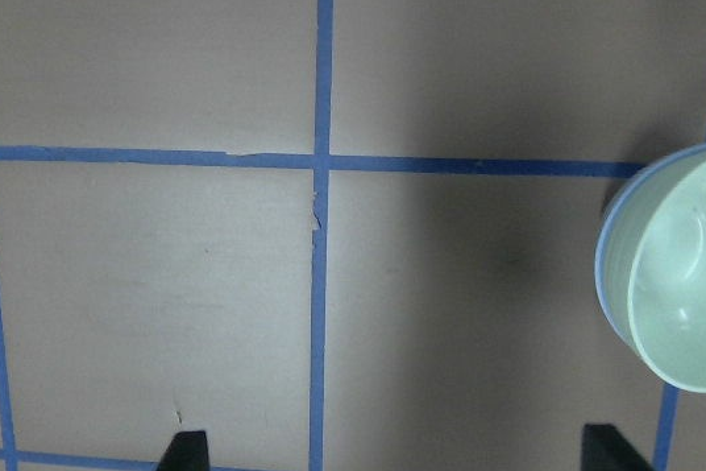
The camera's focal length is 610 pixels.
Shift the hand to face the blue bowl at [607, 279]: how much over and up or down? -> 12.9 cm to the right, 0.7 cm up
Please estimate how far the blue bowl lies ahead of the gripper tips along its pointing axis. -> 17.3 cm
